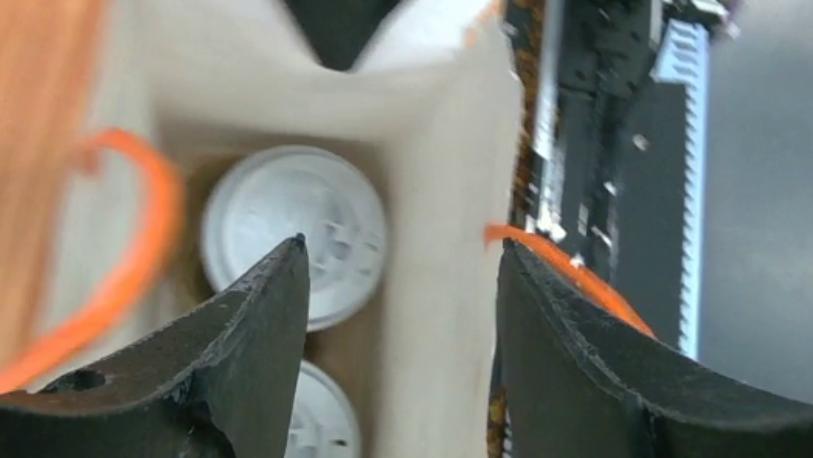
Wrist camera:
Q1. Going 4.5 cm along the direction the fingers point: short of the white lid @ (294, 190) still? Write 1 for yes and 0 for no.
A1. 1

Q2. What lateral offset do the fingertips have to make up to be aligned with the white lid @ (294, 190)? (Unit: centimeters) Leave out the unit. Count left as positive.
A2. 5.1

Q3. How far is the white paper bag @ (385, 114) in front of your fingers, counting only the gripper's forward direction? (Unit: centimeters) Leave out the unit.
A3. 10.6

